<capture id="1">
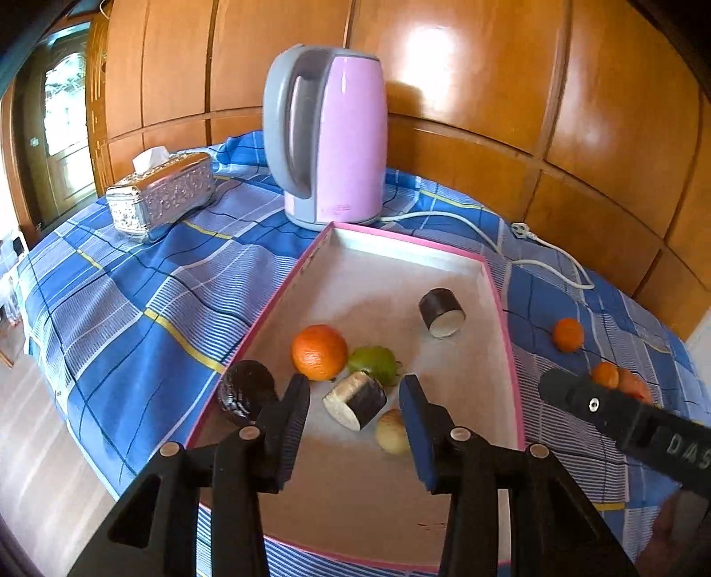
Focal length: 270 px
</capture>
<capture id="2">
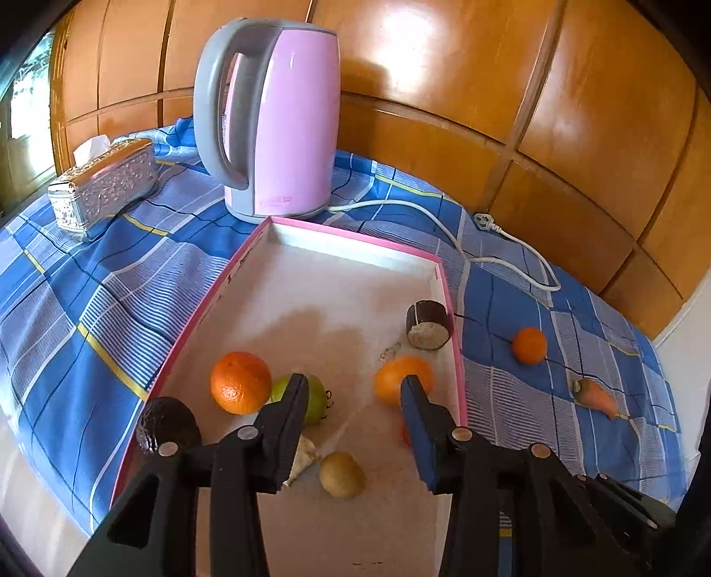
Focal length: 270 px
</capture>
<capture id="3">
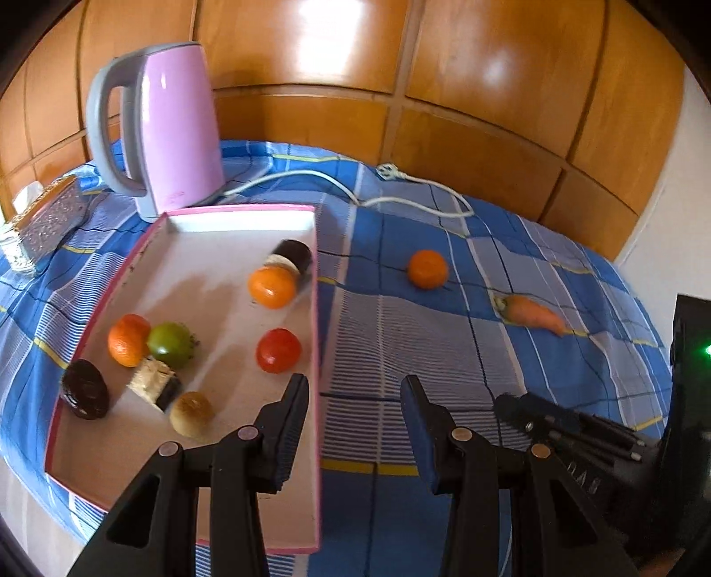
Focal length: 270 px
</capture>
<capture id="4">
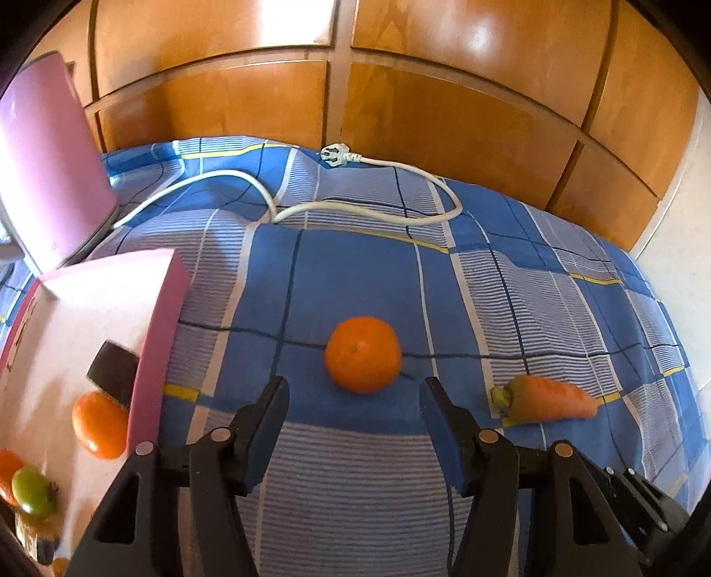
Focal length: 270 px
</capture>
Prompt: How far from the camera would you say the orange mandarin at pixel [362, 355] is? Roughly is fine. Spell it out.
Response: five inches

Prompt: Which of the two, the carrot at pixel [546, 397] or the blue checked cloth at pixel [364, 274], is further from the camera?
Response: the blue checked cloth

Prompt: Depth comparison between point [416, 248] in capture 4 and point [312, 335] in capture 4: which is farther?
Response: point [416, 248] in capture 4

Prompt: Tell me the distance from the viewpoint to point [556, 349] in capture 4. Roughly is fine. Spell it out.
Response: seven inches

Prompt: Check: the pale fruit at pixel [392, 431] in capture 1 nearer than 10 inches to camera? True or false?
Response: true

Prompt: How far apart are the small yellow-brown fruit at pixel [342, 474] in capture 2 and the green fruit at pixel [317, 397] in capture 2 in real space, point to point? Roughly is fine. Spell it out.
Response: two inches

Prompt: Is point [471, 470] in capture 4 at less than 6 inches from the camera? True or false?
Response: true

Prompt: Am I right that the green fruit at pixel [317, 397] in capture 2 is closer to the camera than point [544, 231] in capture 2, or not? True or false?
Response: true

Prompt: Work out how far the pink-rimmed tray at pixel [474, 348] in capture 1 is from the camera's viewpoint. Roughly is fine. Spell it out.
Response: nine inches

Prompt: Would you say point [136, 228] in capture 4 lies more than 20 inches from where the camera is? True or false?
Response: false

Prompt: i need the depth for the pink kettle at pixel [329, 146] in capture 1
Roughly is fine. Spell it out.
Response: eleven inches

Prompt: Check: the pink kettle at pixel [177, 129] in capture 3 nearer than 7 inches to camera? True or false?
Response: false

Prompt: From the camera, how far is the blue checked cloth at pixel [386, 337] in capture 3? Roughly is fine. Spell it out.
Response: nine inches

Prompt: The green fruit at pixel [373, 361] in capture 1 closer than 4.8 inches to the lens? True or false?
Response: false

